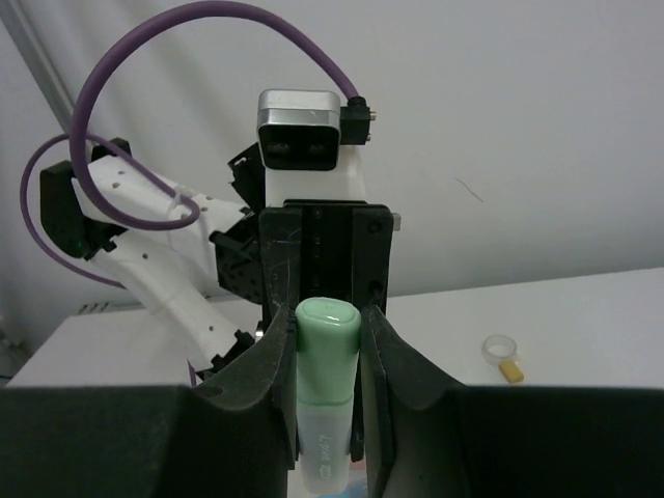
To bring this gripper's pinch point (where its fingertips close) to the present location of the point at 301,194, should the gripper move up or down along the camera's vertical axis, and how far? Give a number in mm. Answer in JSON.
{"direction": "up", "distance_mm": 55}

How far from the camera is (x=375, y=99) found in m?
0.688

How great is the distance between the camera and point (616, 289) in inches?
27.50

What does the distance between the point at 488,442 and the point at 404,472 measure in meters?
0.035

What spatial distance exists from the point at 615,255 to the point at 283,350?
922 millimetres

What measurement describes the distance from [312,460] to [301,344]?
7.0cm

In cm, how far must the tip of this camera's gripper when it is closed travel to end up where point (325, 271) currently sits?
8.6

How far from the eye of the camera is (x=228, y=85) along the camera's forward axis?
0.686m

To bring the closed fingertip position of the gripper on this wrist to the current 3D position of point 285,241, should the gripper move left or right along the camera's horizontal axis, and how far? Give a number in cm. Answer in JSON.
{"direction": "left", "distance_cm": 2.5}

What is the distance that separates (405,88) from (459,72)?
0.089m

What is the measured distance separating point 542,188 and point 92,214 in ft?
2.363

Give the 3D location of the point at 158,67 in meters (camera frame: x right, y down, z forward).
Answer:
(-0.300, -0.309, 0.679)

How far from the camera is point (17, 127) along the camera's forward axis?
0.736 meters

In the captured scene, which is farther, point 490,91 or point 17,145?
point 17,145

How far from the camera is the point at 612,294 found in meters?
0.692

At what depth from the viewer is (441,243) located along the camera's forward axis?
2.742 feet

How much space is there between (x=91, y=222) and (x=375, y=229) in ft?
1.174

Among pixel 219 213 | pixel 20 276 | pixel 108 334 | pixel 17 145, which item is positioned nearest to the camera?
pixel 219 213

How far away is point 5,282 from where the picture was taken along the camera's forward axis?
955 millimetres

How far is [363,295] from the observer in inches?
8.43

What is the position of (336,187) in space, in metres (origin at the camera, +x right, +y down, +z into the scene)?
(0.000, -0.036, 0.227)

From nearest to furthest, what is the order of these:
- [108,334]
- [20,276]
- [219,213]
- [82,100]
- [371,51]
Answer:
[82,100] → [219,213] → [371,51] → [108,334] → [20,276]

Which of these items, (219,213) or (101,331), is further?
(101,331)

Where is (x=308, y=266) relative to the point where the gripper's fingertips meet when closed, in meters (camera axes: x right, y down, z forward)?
(-0.014, -0.015, 0.084)

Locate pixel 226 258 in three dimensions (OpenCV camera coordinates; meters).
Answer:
(-0.094, 0.006, 0.349)

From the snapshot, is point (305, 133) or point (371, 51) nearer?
point (305, 133)

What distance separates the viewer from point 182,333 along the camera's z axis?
0.502 metres
